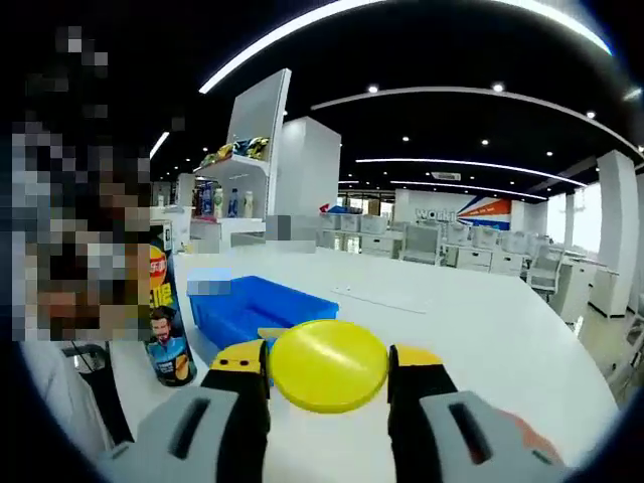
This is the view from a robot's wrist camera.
Where along the depth axis is the can seen at x=167, y=322, counting from the camera in meters? No need to be exact. Digits only. -> 0.17
Report the point-to-point distance between the box seen at x=257, y=301 and the yellow lid seen at x=327, y=366. (Unit: meters) No need to be exact. Digits only. -> 0.39
For my depth test, please say which of the surface at x=499, y=268 and the yellow lid seen at x=327, y=366 is the farther object. -> surface at x=499, y=268
What's the depth of the surface at x=292, y=128 in this frame in meters? No need to be exact. Digits only. -> 2.91
Work out how much farther the surface at x=378, y=249 lies from the camera than the box seen at x=257, y=301 does. (Unit: meters) No need to be exact. Digits only. -> 2.05
which one closer to camera, the surface at x=211, y=85 or the surface at x=406, y=360? -> surface at x=406, y=360
